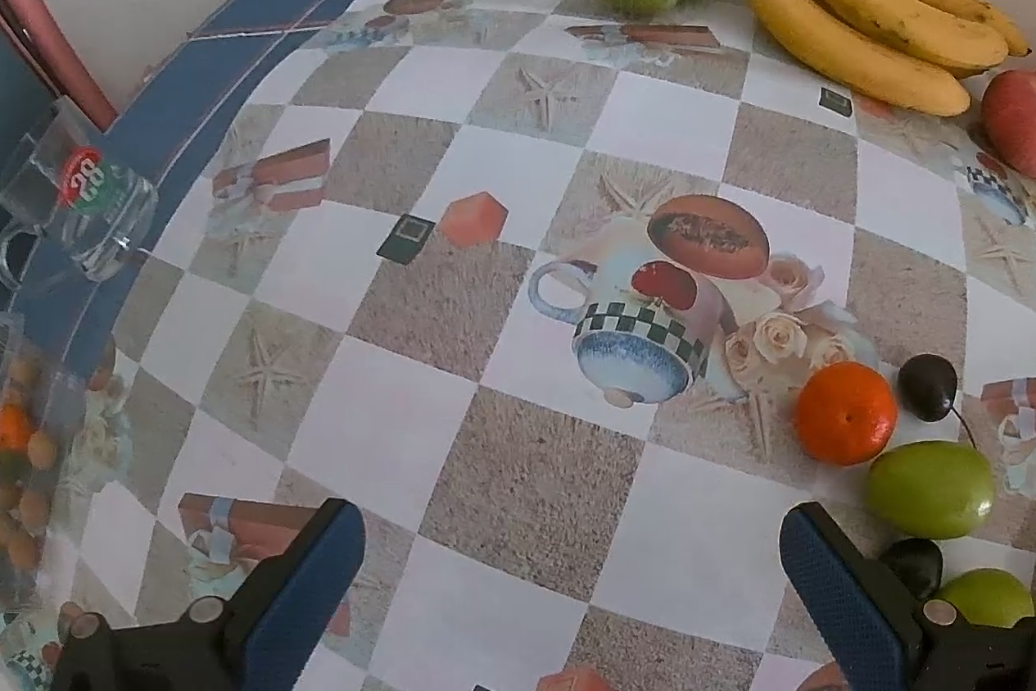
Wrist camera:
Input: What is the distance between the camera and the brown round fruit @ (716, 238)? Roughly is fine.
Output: Close to 0.21 m.
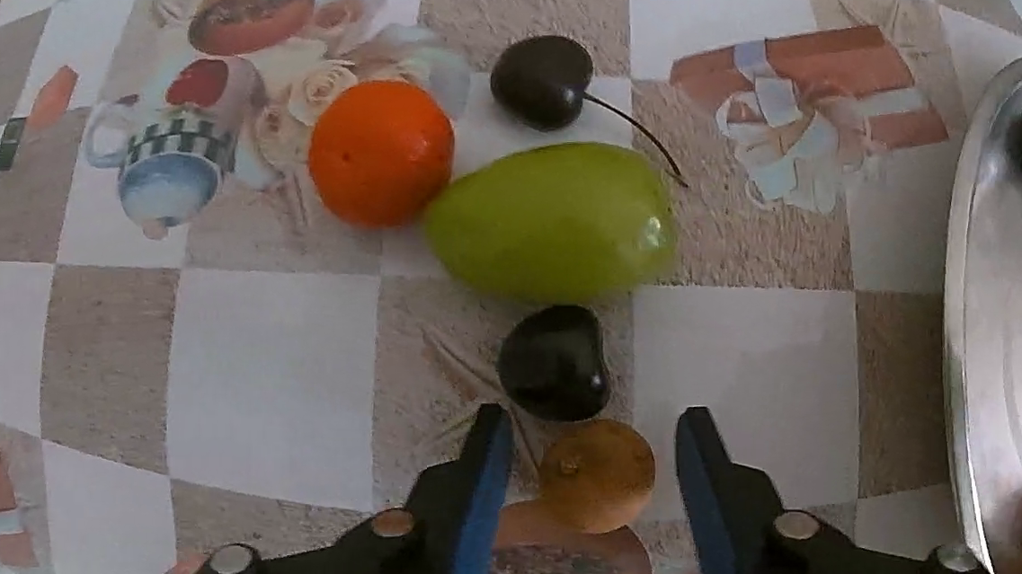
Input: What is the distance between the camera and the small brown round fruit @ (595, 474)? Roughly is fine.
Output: Close to 0.11 m.
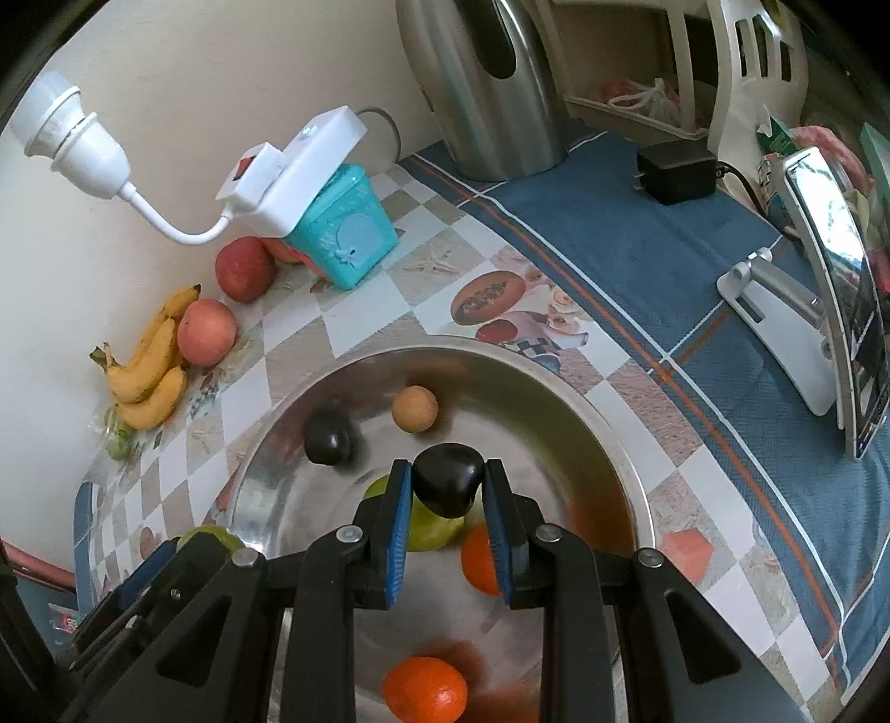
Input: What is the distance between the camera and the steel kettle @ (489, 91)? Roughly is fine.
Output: Close to 0.22 m.
